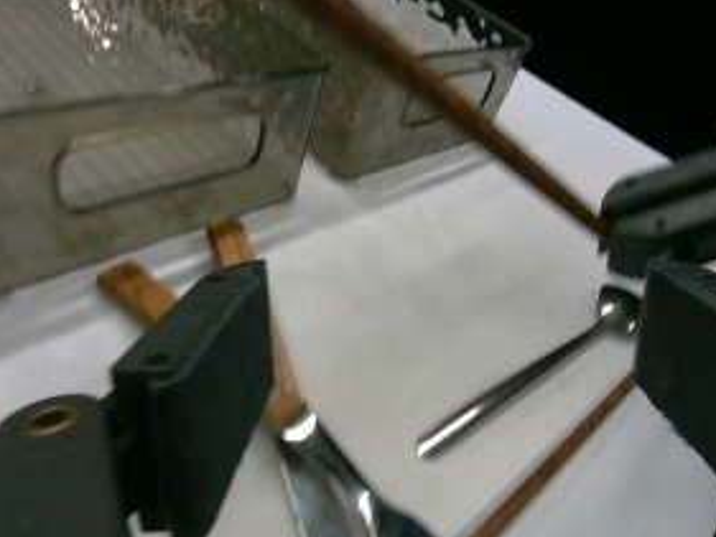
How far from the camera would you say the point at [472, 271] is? around 29.2 cm
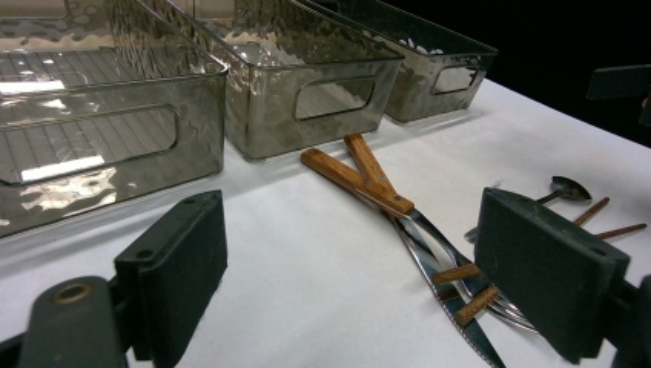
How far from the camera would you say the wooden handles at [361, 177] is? around 24.4 cm
